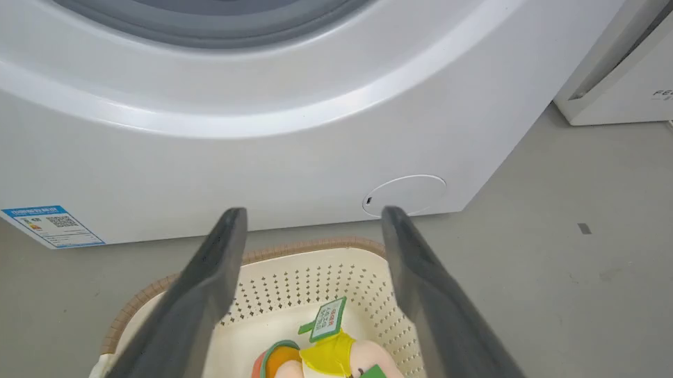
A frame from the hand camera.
Operator: Give the depth of the basket near (296, 282) relative to the camera. (in cm) Round it. Leave out the unit.
Robot: 40
Operator: Is the distance from the camera to the spot at pixel (146, 163) smaller than the distance from the camera to the spot at pixel (29, 372)? (yes/no)
Robot: yes
Operator: Give me the depth of the spot at pixel (117, 135). (in cm) Round it. Leave out the unit.
Robot: 30
Operator: Give me the depth of the spot at pixel (646, 35). (in cm) Round it. Leave out the unit.
Robot: 55
Operator: Between the spot at pixel (179, 2) and the spot at pixel (318, 100), which is further from where the shot was taken?
Robot: spot at pixel (318, 100)
Operator: The spot at pixel (163, 160) is how far from the camera? (in cm) Round it. Leave out the unit.
Robot: 33
